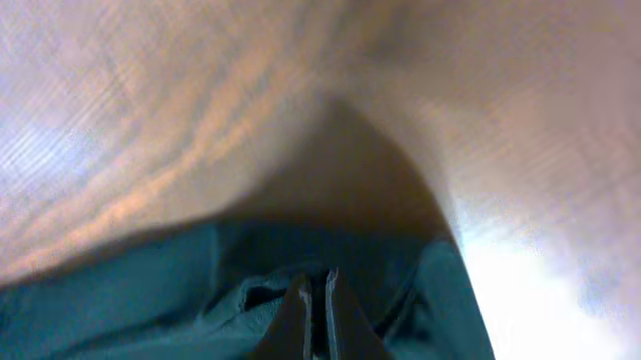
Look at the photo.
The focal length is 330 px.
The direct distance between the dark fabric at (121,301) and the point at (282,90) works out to 21.7 cm.
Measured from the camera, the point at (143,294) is 25.4 cm away.
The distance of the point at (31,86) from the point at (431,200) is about 30.5 cm.
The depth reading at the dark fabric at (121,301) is 26.1 cm.
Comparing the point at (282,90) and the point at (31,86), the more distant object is the point at (31,86).
